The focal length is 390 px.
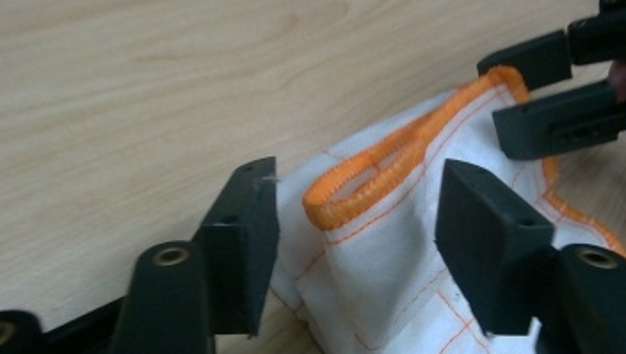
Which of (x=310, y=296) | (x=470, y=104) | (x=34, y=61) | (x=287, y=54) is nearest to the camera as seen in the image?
(x=310, y=296)

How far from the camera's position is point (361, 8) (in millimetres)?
261

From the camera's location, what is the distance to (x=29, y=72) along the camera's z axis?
0.172m

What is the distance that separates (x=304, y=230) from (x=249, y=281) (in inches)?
1.78

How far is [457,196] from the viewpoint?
87 millimetres

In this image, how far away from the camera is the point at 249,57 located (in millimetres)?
208

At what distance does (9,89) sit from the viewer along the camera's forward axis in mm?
165

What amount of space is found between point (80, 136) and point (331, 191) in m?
0.121

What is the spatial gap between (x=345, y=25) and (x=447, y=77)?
0.235ft

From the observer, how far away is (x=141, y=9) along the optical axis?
211 millimetres

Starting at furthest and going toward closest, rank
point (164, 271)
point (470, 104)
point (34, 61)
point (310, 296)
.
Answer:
point (34, 61) → point (470, 104) → point (310, 296) → point (164, 271)

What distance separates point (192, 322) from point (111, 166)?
0.404 feet

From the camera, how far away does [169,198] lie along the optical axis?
6.05 inches

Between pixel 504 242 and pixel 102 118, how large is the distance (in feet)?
0.535

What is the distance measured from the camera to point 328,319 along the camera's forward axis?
0.127 metres

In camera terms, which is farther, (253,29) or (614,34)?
(253,29)

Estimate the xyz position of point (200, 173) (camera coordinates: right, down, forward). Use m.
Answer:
(-0.047, -0.001, 0.163)

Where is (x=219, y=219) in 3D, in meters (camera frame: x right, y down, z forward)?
(-0.018, 0.008, 0.074)

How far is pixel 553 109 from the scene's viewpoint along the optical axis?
0.138m

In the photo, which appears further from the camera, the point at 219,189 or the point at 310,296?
the point at 219,189

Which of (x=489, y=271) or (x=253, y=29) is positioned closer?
(x=489, y=271)

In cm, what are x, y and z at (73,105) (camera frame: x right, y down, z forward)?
(-10.3, -3.1, 16.8)

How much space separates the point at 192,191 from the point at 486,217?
0.117 meters
